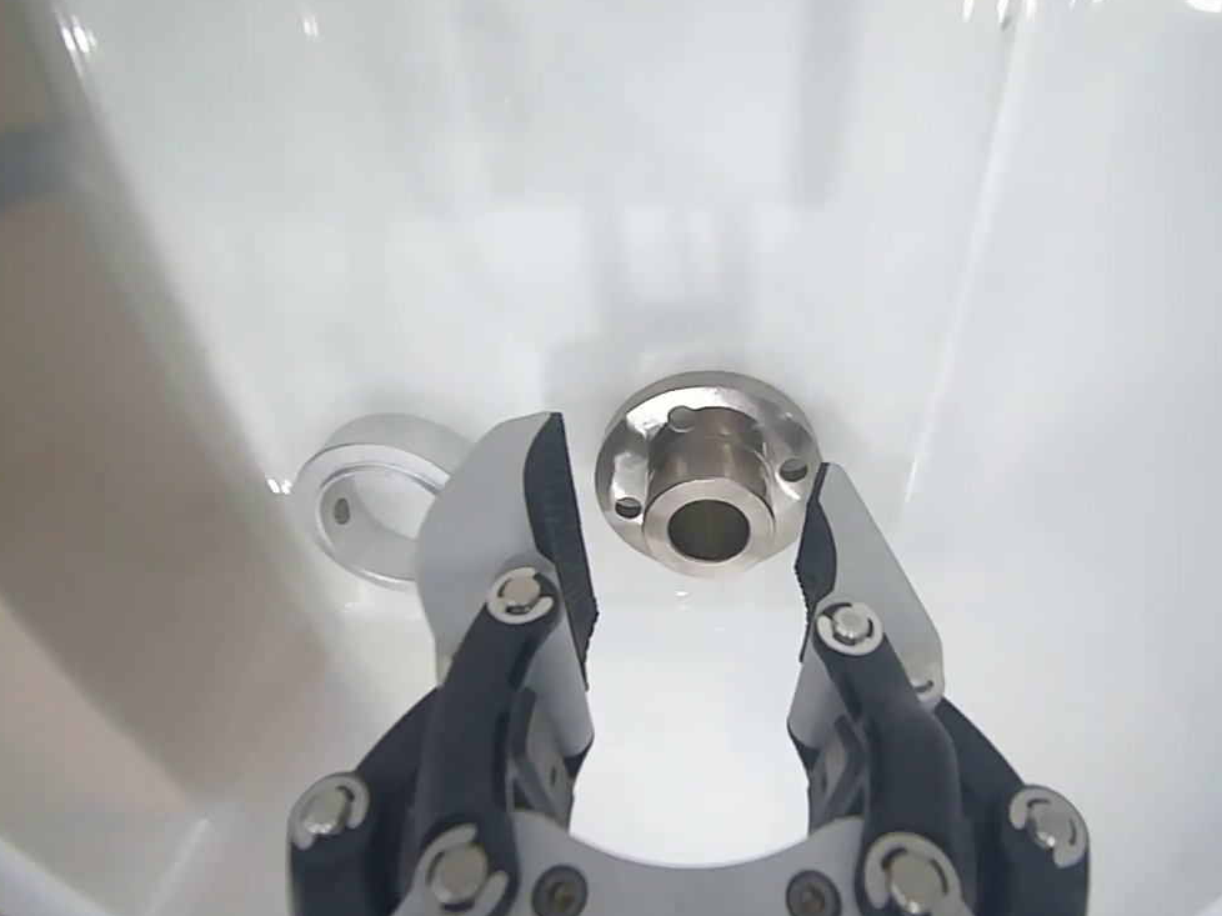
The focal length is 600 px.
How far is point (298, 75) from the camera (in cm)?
10.2
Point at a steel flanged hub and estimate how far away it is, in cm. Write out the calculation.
Position in the image: (707, 495)
Edge pixels: (675, 571), (735, 375)
Span in pixels = √((735 − 675)² + (571 − 375)²) = 205 px
Physical span ≈ 4.6 cm
Distance from the camera = focal length × physical span ÷ span in pixels = 600 × 4.6 ÷ 205 = 13.5 cm
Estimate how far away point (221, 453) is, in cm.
14.3
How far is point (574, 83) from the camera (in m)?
0.104
